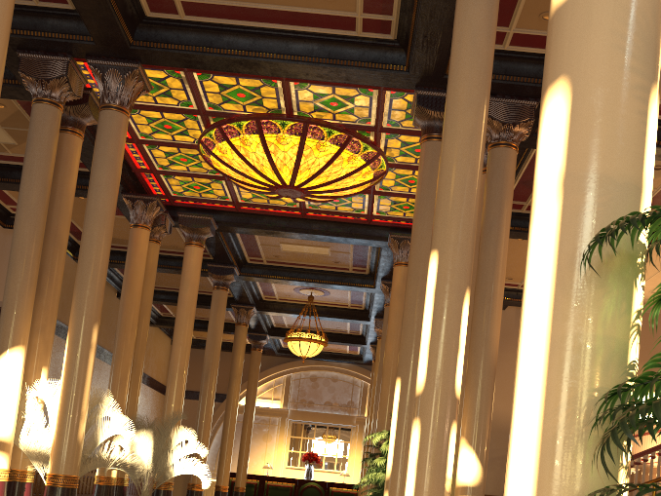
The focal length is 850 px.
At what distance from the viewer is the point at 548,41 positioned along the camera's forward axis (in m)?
2.77

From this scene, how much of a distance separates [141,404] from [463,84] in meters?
22.9

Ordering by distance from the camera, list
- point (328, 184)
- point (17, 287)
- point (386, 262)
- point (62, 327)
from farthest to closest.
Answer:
1. point (62, 327)
2. point (386, 262)
3. point (328, 184)
4. point (17, 287)

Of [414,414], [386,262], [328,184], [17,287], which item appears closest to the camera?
[414,414]

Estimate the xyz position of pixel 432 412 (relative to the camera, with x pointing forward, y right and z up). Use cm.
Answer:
(631, 79, -124)

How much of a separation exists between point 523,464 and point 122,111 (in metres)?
9.32

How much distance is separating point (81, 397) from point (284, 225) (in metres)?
7.42

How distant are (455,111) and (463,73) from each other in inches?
12.3

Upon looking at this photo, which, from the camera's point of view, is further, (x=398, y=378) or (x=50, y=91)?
(x=50, y=91)

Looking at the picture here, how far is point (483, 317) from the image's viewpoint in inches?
394

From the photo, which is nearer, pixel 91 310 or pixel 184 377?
pixel 91 310

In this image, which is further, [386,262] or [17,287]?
[386,262]

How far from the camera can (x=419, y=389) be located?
21.2 feet

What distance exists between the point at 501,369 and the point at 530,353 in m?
18.7

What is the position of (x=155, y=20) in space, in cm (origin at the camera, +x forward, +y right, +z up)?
(1044, -204, 253)

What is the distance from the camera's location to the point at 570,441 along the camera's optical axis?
2269mm

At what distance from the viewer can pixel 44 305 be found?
11.0 m

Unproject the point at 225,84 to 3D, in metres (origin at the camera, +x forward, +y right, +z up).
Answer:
(11.77, -1.40, 2.09)

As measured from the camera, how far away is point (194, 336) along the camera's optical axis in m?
30.9

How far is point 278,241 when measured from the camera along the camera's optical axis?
18404 millimetres

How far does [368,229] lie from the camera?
16607 mm

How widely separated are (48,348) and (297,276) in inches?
387

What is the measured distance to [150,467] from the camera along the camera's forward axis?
14722 millimetres
